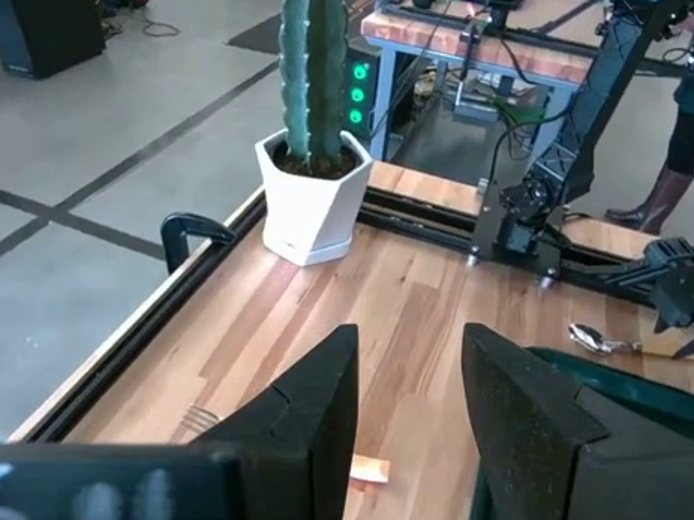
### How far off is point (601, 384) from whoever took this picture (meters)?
0.532

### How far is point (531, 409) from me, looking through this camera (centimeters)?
7.0

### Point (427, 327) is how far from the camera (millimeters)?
594

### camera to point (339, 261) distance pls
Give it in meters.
0.671

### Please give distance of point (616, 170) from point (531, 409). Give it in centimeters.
283.8

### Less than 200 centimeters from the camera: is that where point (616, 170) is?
no

